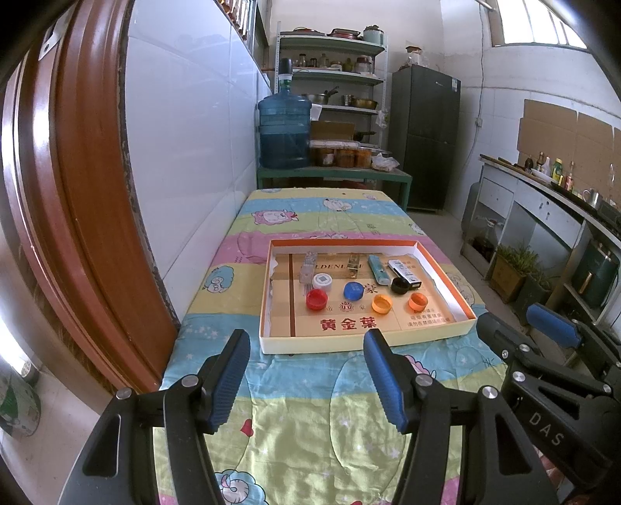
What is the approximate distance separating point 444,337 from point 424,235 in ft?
1.13

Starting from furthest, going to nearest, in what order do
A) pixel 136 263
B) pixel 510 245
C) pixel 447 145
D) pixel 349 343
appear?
1. pixel 447 145
2. pixel 510 245
3. pixel 349 343
4. pixel 136 263

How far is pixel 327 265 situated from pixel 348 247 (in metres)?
0.06

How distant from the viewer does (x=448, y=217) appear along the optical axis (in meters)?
2.11

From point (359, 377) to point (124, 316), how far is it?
26.4cm

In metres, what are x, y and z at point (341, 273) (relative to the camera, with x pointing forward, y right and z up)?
(0.404, 0.058, -0.005)

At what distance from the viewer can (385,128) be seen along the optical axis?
6.219ft

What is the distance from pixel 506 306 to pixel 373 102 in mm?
1970

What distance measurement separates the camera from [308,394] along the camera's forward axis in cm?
23.0

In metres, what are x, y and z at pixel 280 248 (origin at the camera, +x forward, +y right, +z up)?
(0.443, -0.050, 0.043)

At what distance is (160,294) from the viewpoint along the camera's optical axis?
0.25 meters

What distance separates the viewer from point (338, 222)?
59.4 centimetres

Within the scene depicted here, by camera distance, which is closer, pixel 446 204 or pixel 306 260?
pixel 306 260

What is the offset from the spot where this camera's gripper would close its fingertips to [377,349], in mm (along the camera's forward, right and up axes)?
(-37, 30, 2)

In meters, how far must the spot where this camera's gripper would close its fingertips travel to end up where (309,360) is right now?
0.15

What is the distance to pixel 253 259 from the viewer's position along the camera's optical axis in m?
0.44

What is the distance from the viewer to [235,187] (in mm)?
641

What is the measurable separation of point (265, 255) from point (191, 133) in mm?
264

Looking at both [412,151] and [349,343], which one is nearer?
[349,343]

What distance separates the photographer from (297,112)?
959 mm

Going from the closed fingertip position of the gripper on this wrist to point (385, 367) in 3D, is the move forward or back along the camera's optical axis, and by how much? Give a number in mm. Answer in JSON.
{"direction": "back", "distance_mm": 48}

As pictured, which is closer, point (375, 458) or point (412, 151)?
point (375, 458)

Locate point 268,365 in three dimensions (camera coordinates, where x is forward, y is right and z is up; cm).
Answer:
(25.9, -4.5, -11.0)

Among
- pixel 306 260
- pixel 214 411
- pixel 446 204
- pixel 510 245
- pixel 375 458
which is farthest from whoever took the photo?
pixel 446 204

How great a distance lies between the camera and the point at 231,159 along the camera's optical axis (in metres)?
0.59

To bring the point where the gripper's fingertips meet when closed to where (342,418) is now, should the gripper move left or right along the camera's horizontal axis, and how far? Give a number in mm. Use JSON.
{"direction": "right", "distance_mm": 36}

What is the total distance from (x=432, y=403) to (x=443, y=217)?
2.51m
